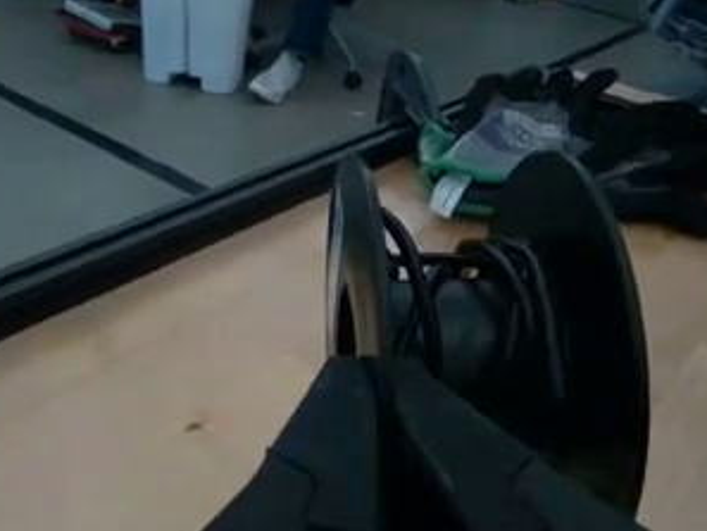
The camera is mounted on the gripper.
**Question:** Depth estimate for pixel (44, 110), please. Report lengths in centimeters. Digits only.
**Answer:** 244.3

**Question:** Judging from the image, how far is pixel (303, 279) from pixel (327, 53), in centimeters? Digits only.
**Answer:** 301.9

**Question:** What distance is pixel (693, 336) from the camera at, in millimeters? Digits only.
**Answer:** 373

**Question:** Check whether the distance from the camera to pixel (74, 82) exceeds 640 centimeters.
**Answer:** no

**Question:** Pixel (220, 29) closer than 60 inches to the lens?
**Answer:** no

